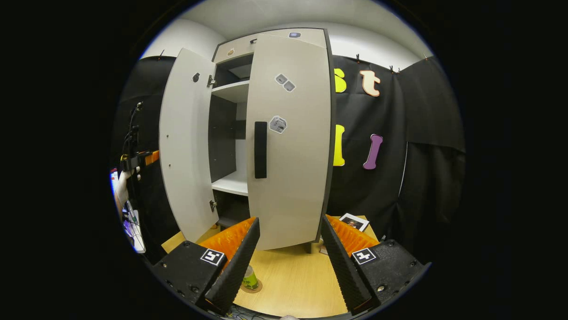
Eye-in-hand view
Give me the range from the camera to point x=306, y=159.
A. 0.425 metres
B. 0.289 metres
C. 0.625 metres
A
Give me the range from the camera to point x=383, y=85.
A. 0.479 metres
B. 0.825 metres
B
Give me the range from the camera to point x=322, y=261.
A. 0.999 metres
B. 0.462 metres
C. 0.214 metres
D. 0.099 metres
B
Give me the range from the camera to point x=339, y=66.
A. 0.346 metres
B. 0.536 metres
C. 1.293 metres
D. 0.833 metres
D
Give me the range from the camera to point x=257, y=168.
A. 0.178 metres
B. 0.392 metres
B
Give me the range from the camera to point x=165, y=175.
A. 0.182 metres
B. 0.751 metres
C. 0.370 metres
C
